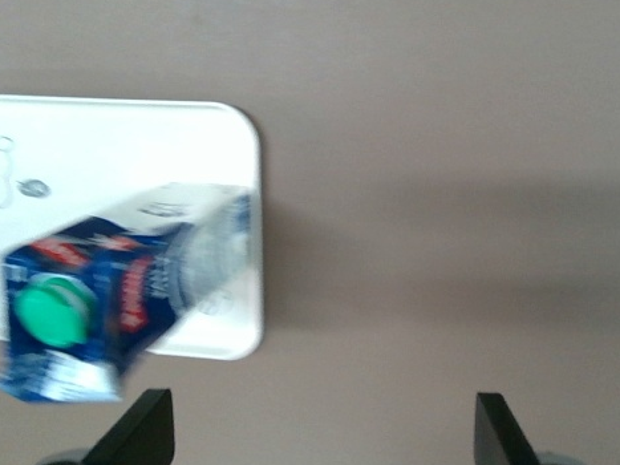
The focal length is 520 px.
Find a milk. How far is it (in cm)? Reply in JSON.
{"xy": [120, 283], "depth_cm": 25.7}
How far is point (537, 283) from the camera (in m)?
0.42
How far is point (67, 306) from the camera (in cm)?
24.1
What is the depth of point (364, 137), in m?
0.40
